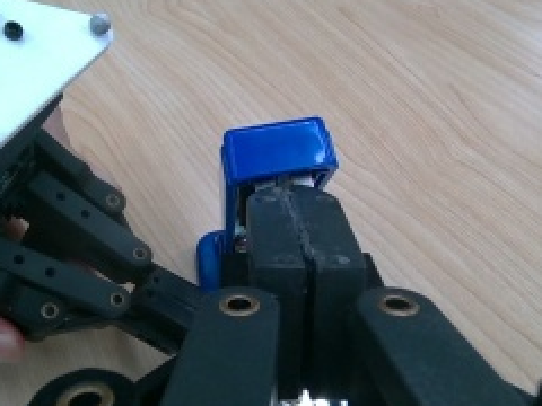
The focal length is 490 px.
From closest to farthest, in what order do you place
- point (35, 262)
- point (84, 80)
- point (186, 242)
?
1. point (35, 262)
2. point (186, 242)
3. point (84, 80)

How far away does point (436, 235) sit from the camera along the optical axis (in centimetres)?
24.7

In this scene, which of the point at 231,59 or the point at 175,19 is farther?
the point at 175,19

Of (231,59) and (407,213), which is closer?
(407,213)

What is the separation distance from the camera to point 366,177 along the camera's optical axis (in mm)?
272

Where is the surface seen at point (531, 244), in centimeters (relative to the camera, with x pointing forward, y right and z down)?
(24.5, 12.7, 2.0)

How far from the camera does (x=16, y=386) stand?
0.641ft

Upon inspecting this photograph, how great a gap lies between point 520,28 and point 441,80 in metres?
0.097

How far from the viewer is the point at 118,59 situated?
1.120 ft

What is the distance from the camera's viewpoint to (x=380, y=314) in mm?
70

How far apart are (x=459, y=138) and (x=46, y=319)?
24.3cm

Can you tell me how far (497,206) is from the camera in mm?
260

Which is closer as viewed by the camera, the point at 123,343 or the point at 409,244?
the point at 123,343

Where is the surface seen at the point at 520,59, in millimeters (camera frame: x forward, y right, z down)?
(345, 172, -99)

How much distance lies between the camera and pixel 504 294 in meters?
0.227

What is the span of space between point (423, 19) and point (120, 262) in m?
0.313

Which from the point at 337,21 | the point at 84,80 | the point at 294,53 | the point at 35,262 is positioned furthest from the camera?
the point at 337,21

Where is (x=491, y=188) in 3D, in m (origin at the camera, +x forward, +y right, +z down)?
(0.268, 0.118, -0.008)

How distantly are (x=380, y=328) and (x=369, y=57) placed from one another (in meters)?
0.307

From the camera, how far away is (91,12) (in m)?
0.383

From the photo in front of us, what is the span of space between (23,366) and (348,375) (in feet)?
0.569

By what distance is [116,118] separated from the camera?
302 millimetres

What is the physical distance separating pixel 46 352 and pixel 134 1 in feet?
0.974
